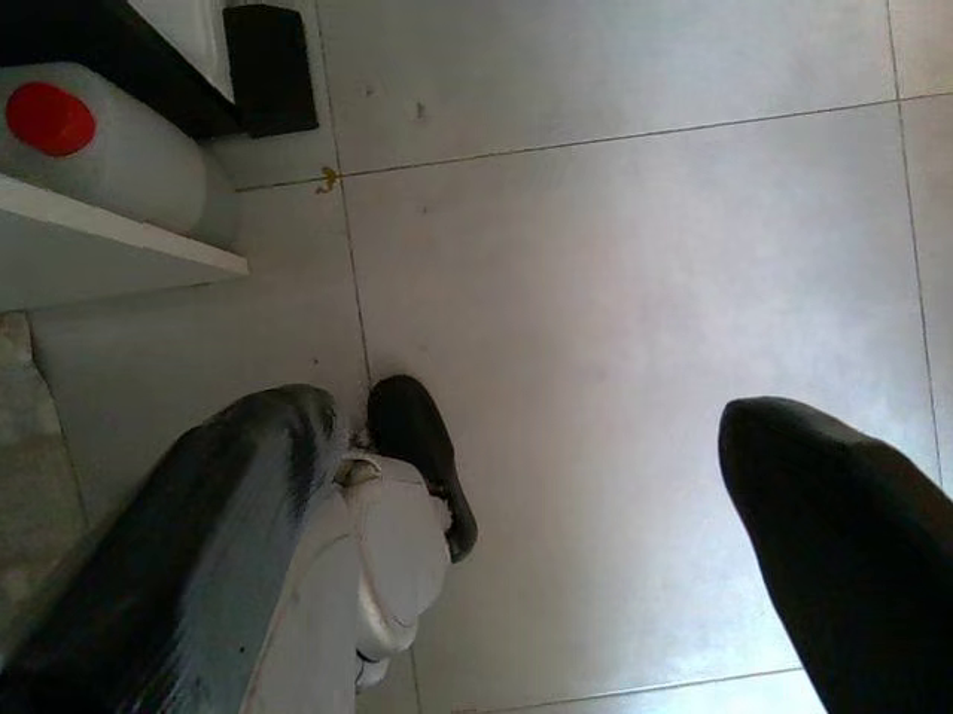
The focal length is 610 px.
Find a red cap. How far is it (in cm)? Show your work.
Pixel: (90, 134)
Opposite edges: (36, 150), (65, 89)
Size in pixels = √((65 - 36)² + (150 - 89)²) = 68 px
Actual size ≈ 4.4 cm
Depth = focal length × actual size / size in pixels = 610 × 4.4 / 68 = 39.5 cm
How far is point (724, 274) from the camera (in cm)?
63.6
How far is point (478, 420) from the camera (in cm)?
63.7
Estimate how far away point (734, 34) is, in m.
0.618
